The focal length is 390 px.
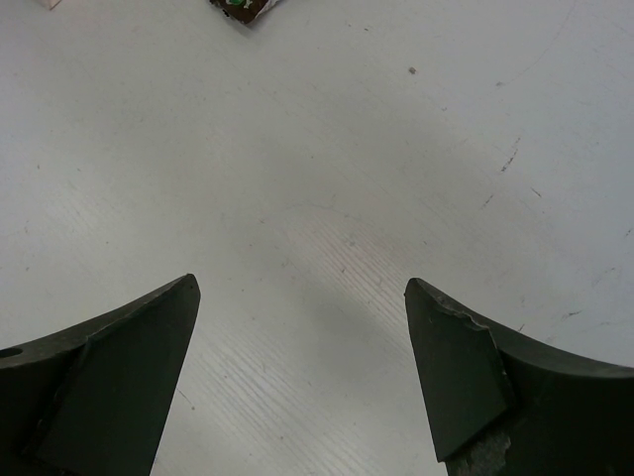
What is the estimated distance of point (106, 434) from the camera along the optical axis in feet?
0.28

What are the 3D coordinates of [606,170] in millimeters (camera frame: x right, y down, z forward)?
(232, -59, 307)

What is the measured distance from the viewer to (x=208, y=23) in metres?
0.35

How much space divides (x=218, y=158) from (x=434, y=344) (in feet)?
0.87

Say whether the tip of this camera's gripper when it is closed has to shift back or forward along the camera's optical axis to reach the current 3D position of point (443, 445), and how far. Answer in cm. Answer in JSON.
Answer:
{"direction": "back", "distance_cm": 4.2}

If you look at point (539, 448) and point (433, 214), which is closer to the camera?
point (539, 448)

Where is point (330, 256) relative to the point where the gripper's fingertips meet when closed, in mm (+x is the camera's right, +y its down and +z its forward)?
(17, -7, 161)

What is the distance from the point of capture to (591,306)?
292 mm

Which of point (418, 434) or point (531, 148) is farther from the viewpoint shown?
point (531, 148)

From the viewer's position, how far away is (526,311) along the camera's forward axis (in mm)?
294

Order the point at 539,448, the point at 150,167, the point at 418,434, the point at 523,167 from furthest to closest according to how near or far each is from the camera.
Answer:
the point at 150,167 > the point at 523,167 > the point at 418,434 > the point at 539,448

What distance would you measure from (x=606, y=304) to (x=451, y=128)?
0.18 m

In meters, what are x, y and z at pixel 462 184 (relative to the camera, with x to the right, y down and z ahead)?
(0.117, -0.048, 0.312)

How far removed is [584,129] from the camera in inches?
12.33

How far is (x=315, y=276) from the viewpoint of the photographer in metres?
0.31

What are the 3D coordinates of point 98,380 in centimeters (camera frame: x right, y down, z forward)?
(-4.7, 2.9, 8.3)

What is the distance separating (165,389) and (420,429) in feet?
0.75

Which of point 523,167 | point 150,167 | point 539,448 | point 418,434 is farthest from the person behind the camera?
point 150,167

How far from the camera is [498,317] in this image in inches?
11.62

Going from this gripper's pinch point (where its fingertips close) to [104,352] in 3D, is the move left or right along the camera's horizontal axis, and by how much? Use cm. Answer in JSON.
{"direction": "left", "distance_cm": 4.1}

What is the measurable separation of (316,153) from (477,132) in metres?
0.13

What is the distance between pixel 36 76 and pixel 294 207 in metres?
0.27

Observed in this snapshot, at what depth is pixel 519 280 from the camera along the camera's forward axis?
0.30 metres

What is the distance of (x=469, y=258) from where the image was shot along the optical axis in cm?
30.3

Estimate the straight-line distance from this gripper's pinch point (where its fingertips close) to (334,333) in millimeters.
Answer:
162

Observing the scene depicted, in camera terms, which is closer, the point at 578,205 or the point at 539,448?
the point at 539,448
